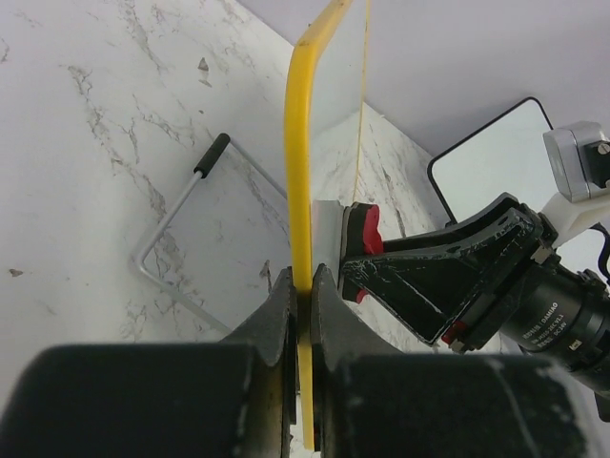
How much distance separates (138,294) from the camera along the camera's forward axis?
21.1cm

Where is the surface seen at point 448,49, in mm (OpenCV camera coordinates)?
(203, -266, 543)

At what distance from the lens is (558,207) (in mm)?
220

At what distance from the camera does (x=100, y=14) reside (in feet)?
0.913

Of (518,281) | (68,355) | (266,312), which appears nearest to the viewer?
(68,355)

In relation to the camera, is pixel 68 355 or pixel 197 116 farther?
pixel 197 116

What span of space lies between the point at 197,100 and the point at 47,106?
12.2 cm

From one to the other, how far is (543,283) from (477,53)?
46.0 centimetres

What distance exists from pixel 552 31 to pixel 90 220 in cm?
63.9

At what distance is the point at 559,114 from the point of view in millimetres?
705

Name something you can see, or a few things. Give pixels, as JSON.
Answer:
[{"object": "bent wire stand", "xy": [173, 210]}]

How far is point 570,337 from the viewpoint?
21.9cm

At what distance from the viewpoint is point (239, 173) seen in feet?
1.042

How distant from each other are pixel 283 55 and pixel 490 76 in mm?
353

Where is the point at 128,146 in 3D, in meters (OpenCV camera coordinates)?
(-0.122, -0.056, 0.248)

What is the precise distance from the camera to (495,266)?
216mm

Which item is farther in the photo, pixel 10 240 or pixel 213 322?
pixel 213 322

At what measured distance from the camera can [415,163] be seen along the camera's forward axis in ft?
2.187
